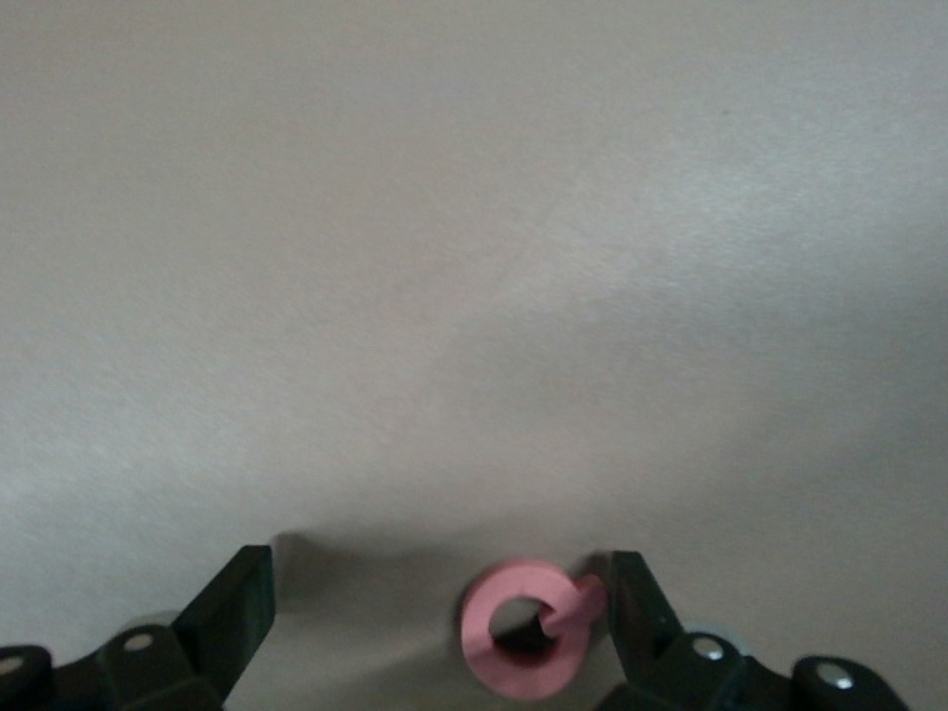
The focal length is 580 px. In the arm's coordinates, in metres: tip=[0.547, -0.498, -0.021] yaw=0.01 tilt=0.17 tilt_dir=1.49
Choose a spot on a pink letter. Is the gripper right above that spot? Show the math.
Pink letter: pixel (522, 646)
Spot straight below the gripper: (442, 578)
Error right in the image ≈ 0.022 m
Error up in the image ≈ -0.013 m
Image right, in the arm's axes = (cos(yaw), sin(yaw)) = (cos(0.01), sin(0.01)) = (1.000, 0.010)
Image up, in the arm's axes = (-sin(yaw), cos(yaw)) = (-0.010, 1.000)
Move = error right · image right + error up · image up = 0.022 · (1.000, 0.010) + (-0.013) · (-0.010, 1.000) = (0.022, -0.013) m
New position = tip + move = (0.547, -0.498) + (0.022, -0.013) = (0.569, -0.511) m
Length of the move = √(0.022² + (-0.013)²) = 0.026 m
Lined up (within 0.02 m)? 0.026 ≥ 0.02, so no
